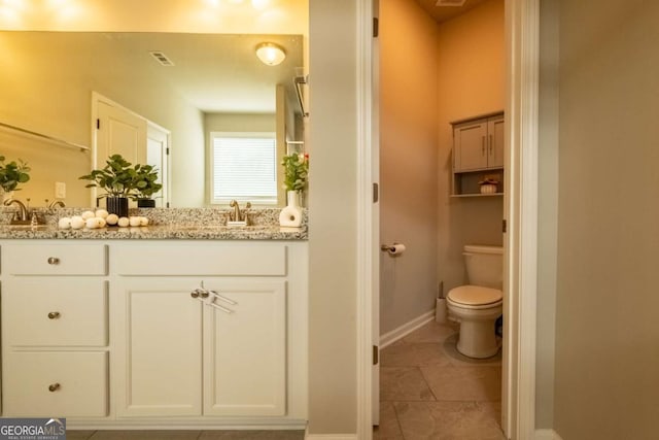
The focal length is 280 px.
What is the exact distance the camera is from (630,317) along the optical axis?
88 centimetres

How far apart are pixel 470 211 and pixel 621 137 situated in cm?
176

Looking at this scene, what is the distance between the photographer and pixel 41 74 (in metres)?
1.73

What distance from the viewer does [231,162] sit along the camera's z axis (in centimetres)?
178

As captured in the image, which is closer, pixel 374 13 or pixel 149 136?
pixel 374 13

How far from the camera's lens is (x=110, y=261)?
123 cm

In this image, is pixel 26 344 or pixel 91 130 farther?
pixel 91 130

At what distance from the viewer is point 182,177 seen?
5.82 ft

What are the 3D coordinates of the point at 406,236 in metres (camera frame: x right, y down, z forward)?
(0.66, 0.14, 2.43)

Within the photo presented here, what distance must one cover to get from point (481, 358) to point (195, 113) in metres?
2.55

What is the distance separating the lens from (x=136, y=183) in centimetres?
168

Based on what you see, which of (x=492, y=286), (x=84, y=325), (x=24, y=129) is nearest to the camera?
(x=84, y=325)

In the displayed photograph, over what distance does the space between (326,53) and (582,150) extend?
1064 mm

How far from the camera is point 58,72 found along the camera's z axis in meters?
1.74

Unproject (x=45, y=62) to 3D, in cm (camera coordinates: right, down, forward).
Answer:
(-175, -97, 173)

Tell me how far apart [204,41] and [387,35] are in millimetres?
1354

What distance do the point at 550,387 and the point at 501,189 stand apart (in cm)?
164

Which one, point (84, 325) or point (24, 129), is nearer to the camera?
point (84, 325)

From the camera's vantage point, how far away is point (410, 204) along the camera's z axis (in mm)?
2459

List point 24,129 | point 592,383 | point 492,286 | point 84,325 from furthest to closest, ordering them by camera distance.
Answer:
1. point 492,286
2. point 24,129
3. point 84,325
4. point 592,383

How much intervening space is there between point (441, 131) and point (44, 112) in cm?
303

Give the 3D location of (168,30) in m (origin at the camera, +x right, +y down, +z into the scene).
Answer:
(-0.99, -1.16, 1.73)

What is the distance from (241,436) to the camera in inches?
50.1
